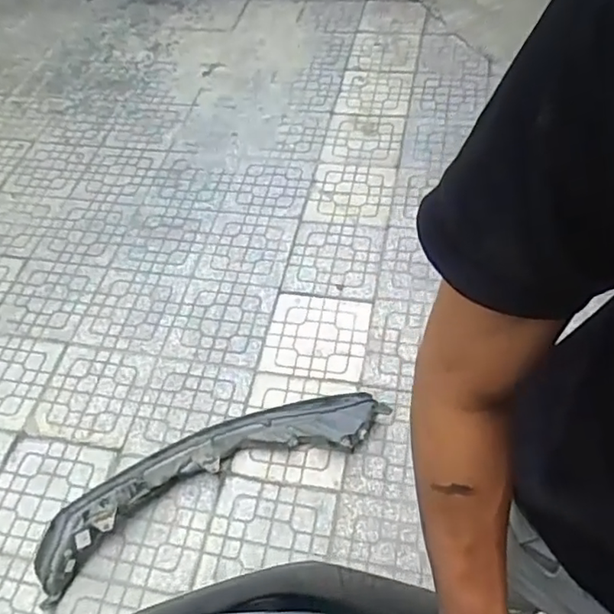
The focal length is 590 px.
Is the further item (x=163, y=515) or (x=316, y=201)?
(x=316, y=201)

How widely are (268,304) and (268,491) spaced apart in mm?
554

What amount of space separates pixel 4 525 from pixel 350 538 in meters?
0.846

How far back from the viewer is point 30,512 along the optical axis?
4.856 feet

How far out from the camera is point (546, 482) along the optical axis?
18.13 inches

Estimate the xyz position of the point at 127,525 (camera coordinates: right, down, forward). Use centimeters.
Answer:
(-43.0, 52.1, 143.5)

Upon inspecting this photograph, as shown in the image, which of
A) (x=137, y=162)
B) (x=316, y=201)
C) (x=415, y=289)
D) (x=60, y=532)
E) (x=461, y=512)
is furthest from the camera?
(x=137, y=162)

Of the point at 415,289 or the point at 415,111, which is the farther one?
the point at 415,111

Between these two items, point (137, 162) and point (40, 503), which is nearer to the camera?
point (40, 503)

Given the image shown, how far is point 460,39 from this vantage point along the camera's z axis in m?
2.360

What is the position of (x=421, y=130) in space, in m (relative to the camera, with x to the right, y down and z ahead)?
(0.413, -0.638, 2.139)

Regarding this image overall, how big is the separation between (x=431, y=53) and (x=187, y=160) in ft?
3.509

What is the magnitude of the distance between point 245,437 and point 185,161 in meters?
1.133

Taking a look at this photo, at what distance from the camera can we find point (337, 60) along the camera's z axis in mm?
2459

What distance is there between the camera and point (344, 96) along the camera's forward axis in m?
2.316

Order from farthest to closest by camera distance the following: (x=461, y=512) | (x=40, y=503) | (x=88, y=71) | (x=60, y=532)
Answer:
(x=88, y=71) > (x=40, y=503) > (x=60, y=532) > (x=461, y=512)

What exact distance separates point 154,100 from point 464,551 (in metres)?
2.327

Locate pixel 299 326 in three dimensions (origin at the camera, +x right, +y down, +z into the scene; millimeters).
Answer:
(-21, 56, 1727)

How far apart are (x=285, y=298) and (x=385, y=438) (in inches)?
20.64

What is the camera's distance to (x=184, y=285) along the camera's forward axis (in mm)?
1842

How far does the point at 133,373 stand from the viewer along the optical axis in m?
1.693

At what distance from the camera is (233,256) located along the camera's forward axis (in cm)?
190.3

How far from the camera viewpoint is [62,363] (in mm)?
1720
